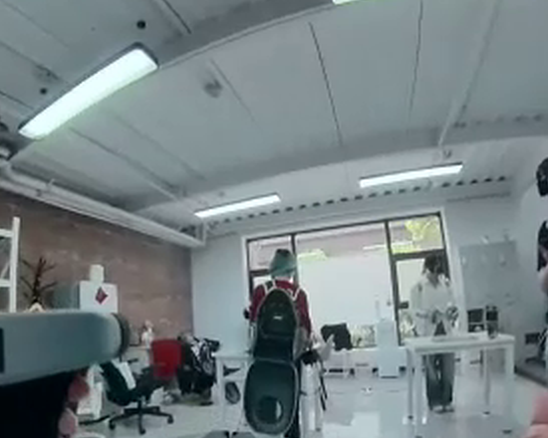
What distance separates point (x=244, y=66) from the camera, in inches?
Approximately 87.9 in.

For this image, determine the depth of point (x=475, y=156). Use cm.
The depth is 380.1 cm.

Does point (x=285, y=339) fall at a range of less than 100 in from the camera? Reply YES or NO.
YES

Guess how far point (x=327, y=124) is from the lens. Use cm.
About 304.4 cm from the camera.

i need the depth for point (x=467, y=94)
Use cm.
Roughly 259.9 cm.

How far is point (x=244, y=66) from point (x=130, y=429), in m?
Around 3.405 m, point to point.

